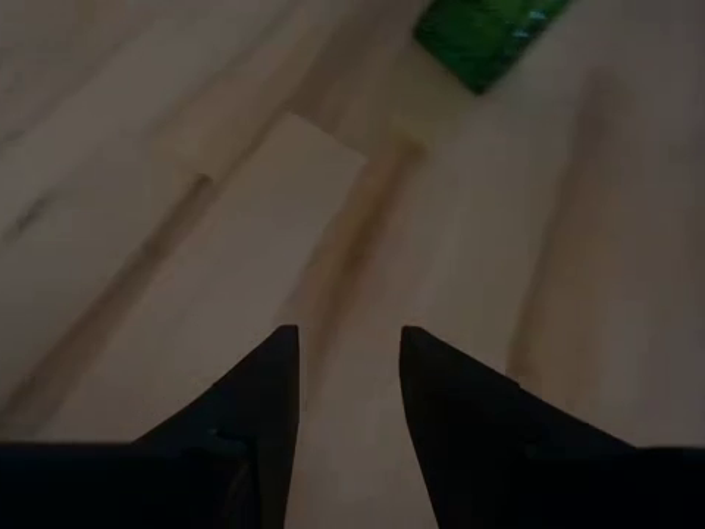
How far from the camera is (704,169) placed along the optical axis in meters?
0.304

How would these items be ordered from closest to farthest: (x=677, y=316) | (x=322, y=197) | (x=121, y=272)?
(x=121, y=272)
(x=322, y=197)
(x=677, y=316)

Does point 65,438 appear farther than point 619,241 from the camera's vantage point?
No

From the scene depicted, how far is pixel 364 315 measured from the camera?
0.188 meters

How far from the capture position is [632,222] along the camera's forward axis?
26.4 centimetres

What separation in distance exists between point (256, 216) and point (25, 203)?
0.082 meters

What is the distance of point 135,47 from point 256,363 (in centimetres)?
17.5

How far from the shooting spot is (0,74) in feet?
0.557

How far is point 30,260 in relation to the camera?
0.493ft

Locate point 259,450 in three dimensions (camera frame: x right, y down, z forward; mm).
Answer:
(-12, 24, 60)

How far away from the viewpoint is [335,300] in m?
0.186

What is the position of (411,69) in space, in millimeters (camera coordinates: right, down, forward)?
(30, -100, 248)

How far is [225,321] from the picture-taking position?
167mm

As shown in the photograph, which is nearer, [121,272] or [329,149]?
[121,272]

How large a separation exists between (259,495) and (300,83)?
19.6 cm

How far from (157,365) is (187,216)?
5.7cm

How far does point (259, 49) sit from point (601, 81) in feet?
0.694

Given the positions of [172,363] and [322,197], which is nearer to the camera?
[172,363]

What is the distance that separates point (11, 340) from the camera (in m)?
0.140

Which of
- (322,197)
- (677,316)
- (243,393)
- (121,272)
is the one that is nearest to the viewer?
(243,393)

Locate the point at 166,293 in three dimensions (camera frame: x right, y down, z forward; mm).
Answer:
(-66, 10, 163)

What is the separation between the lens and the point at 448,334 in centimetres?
19.8

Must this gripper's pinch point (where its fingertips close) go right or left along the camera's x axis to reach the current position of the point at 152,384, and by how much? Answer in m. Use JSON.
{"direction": "left", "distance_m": 0.066}

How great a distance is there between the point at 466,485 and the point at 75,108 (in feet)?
0.613

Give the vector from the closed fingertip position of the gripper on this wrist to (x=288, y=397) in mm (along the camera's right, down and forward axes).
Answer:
(-12, 3, -27)

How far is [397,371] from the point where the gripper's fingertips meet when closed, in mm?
79

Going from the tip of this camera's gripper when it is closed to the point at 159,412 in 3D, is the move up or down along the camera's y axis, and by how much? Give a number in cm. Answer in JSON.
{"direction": "down", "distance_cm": 2.8}
